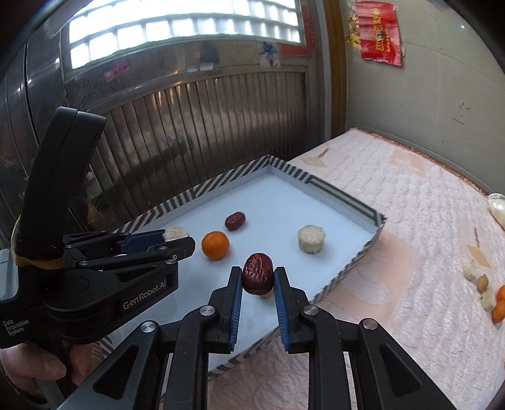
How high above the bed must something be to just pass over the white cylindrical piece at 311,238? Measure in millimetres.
23 millimetres
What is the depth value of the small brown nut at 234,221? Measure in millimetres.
244 millimetres
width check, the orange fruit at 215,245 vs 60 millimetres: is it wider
No
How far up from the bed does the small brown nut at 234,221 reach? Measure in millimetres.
19 millimetres
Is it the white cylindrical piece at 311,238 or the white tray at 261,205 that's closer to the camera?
The white cylindrical piece
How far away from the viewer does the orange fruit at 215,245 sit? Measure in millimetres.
207 millimetres
